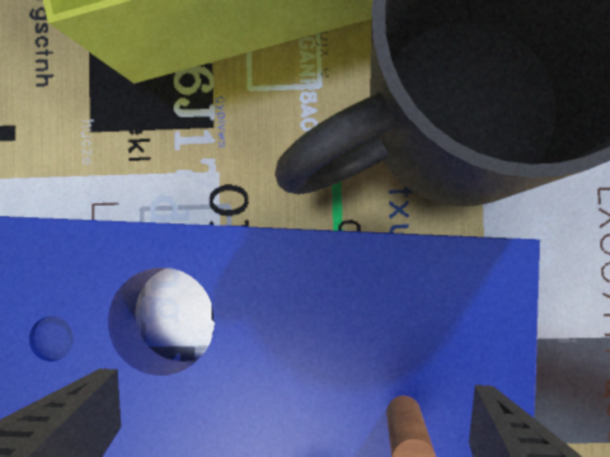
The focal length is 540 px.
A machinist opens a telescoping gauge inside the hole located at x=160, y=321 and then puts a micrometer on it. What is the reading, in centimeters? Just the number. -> 3.9
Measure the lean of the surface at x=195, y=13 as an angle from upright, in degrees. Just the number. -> 0
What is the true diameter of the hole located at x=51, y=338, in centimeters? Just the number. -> 1.6
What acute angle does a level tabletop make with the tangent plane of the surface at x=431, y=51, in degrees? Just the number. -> 0
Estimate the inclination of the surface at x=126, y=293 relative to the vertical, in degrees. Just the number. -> 0
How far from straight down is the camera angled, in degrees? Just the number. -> 7
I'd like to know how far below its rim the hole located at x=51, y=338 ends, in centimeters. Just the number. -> 0.3
